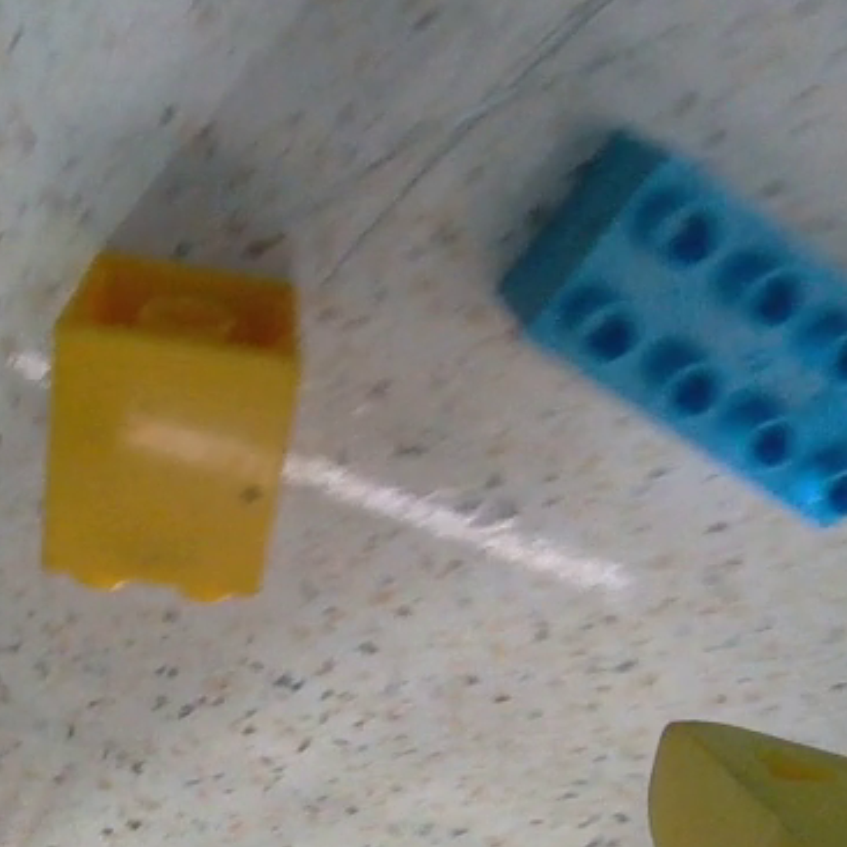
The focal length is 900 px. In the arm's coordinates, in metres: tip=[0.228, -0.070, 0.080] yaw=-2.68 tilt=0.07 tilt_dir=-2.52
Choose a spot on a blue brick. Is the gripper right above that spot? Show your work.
Blue brick: at (730, 327)
Spot straight below the gripper: (286, 451)
Gap right in the picture ≈ 0.063 m
Gap up in the picture ≈ 0.029 m
Picture right, in the arm's axes = (cos(yaw), sin(yaw)) = (cos(-2.68), sin(-2.68)) = (-0.895, -0.445)
Picture up, in the arm's axes = (-sin(yaw), cos(yaw)) = (0.445, -0.895)
Move = gap right × picture right + gap up × picture up = 0.063 × (-0.895, -0.445) + 0.029 × (0.445, -0.895) = (-0.043, -0.054) m
New position = tip + move = (0.228, -0.070) + (-0.043, -0.054) = (0.185, -0.124) m
Distance to move = √((-0.043)² + (-0.054)²) = 0.069 m
Lined up (within 0.02 m)? 0.069 ≥ 0.02, so no
